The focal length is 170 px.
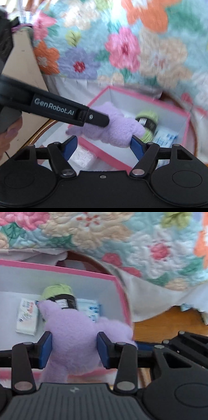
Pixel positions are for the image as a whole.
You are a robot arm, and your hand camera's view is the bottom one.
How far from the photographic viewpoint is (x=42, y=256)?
0.367 metres

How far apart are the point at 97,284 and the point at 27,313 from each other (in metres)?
0.175

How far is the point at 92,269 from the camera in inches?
16.31

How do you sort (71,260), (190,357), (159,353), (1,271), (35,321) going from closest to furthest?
(159,353)
(190,357)
(1,271)
(35,321)
(71,260)

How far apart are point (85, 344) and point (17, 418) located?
0.106 meters

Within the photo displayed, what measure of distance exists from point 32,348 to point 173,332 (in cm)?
61.1

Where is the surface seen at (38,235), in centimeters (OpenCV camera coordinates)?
(-12.4, -15.6, 29.5)

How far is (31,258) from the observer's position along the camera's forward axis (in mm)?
364

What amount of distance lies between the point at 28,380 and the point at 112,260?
1.153ft

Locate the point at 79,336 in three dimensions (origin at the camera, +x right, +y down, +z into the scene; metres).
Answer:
(-0.021, 0.018, 0.149)

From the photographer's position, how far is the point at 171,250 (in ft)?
1.065

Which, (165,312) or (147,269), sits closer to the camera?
(147,269)

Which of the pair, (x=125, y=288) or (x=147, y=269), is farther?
(x=125, y=288)

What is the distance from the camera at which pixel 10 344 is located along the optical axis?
1.036 feet

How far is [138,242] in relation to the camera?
31.7 centimetres

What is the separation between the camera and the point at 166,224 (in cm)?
27.6

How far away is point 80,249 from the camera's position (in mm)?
350

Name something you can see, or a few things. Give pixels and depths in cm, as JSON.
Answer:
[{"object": "blue pack", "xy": [93, 310], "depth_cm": 42.9}, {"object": "black label", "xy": [65, 300], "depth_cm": 34.5}, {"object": "purple plush toy", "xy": [71, 335], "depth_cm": 14.8}, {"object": "pink box", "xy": [48, 268], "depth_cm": 32.5}, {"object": "white tissue pack", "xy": [27, 318], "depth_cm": 34.2}]
